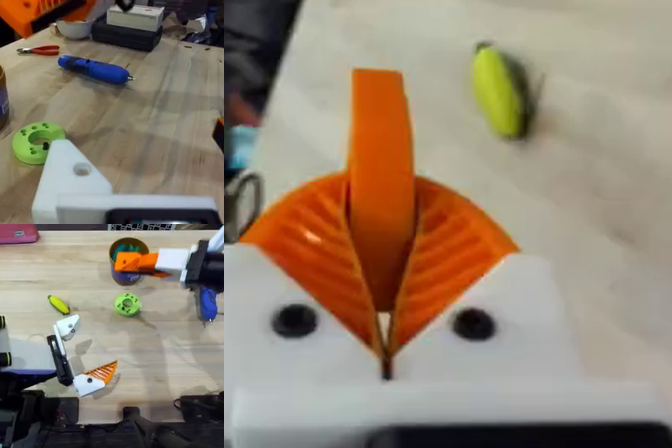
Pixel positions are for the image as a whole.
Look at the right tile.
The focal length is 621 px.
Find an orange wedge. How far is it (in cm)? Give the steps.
Pixel: (382, 162)
Opposite edges: (348, 189), (414, 189)
Size in the image = 414 - 348 = 66 px
Actual size ≈ 1.9 cm
Depth = focal length * actual size / size in the image = 621 * 1.9 / 66 = 17.9 cm
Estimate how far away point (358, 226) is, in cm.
17.6
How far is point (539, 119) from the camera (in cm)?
48.1
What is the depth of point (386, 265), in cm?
17.6
